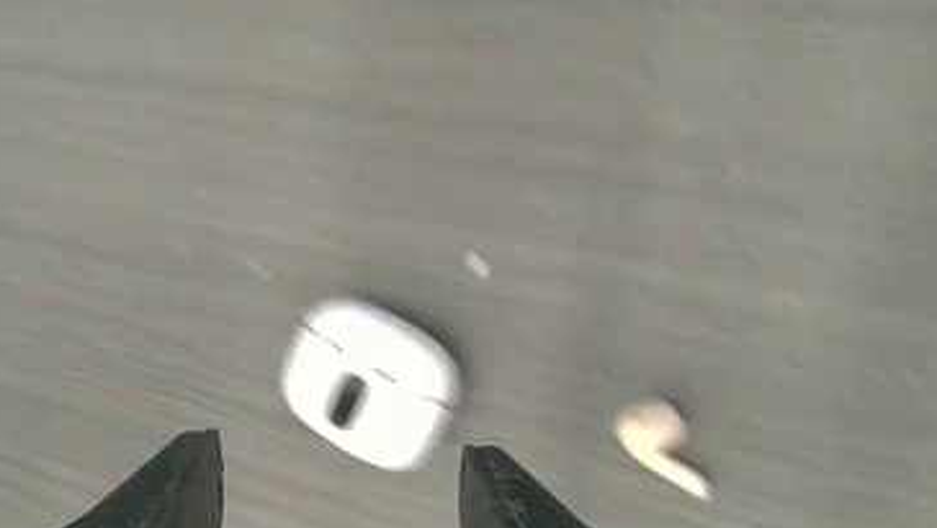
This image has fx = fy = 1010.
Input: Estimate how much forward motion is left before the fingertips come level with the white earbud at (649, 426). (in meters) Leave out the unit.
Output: 0.086
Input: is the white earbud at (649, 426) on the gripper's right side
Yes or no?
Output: yes
